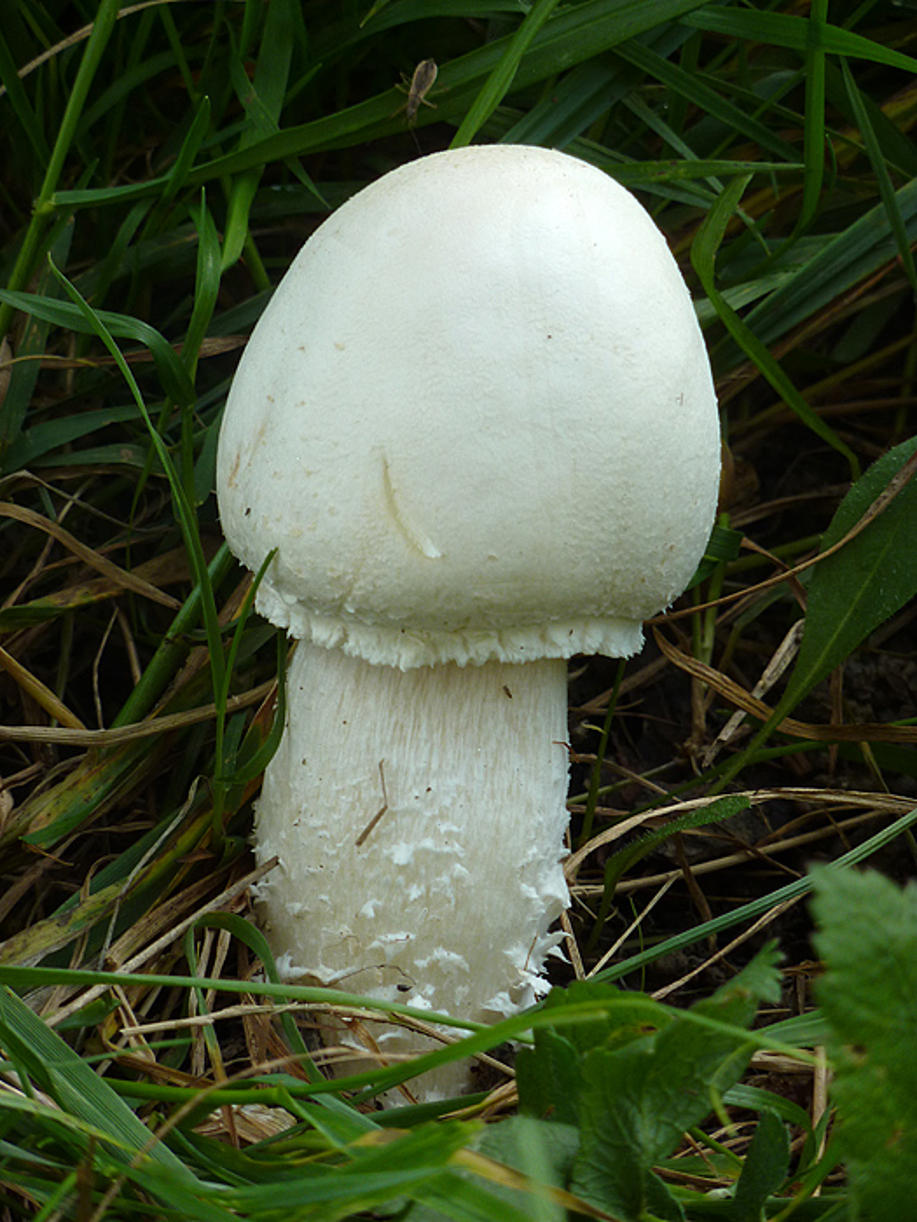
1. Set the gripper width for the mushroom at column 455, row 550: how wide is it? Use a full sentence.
Side to side, the width of the mushroom at column 455, row 550 is about 65 mm.
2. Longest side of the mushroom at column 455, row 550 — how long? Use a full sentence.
From one end to the other, the mushroom at column 455, row 550 is roughly 130 mm.
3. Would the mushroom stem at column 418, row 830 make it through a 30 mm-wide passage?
No
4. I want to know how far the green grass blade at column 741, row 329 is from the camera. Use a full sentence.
The estimated depth of the green grass blade at column 741, row 329 from the camera is 282 mm.
